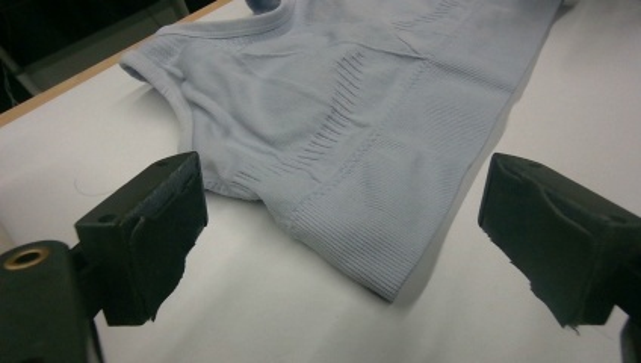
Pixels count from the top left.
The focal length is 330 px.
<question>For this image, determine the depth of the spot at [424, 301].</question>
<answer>about 133mm</answer>
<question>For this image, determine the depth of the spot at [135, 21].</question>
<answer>about 1537mm</answer>
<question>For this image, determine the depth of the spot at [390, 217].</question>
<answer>about 158mm</answer>
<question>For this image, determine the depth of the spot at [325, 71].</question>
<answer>about 210mm</answer>
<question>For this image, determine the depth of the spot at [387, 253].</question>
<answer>about 143mm</answer>
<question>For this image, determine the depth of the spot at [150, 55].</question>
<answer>about 258mm</answer>
